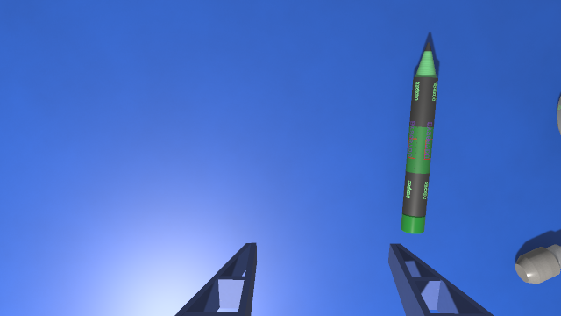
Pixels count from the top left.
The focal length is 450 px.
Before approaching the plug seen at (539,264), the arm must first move 0.189 m to the right and 0.125 m down.
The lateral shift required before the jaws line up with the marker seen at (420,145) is 0.088 m to the right.
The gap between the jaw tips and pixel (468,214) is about 0.270 m.
